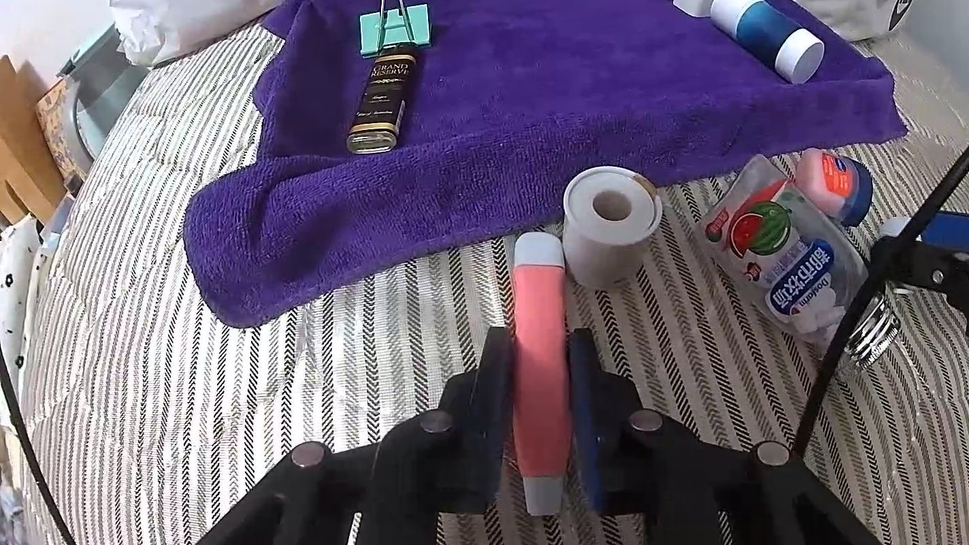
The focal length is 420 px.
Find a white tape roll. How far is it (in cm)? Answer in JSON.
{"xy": [610, 225], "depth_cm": 11.9}
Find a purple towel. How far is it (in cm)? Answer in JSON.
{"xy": [544, 69], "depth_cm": 20.3}
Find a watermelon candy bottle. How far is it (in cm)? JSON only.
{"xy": [784, 258], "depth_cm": 11.8}
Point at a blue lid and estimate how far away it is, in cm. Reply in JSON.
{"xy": [859, 199], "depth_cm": 14.5}
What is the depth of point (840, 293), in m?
0.106
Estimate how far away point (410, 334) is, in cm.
12.7
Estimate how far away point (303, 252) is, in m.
0.121
